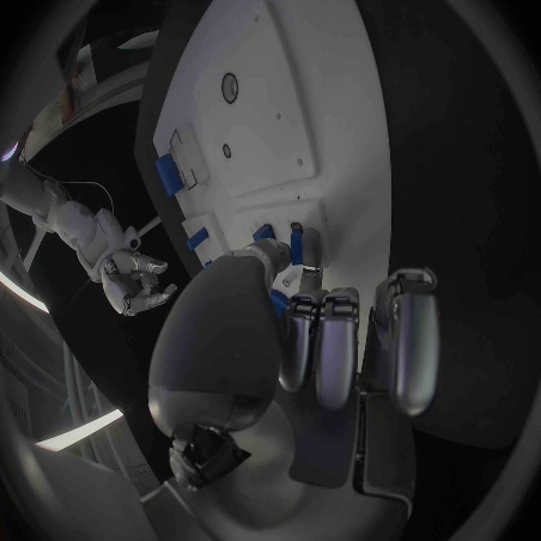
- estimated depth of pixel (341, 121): 8.4 centimetres
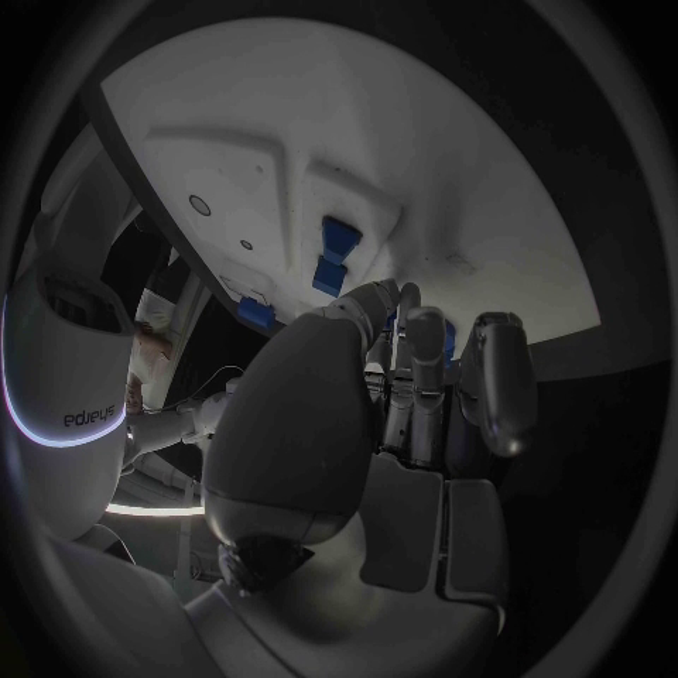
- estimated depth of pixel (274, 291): 26.2 centimetres
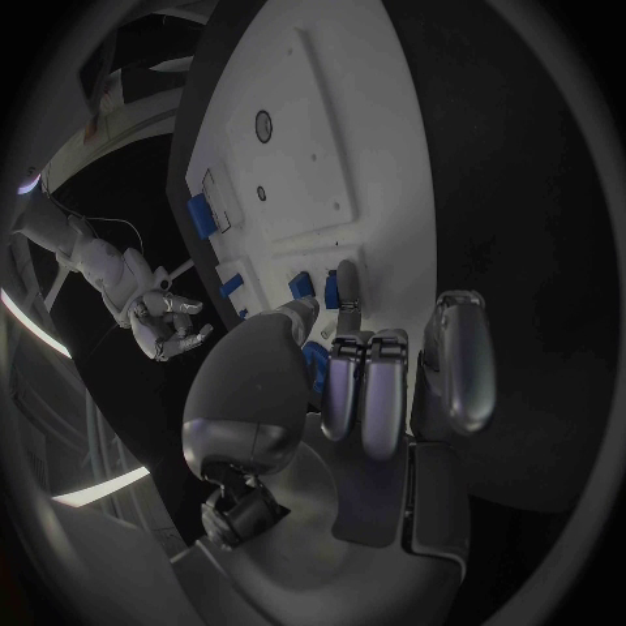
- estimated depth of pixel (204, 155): 20.0 centimetres
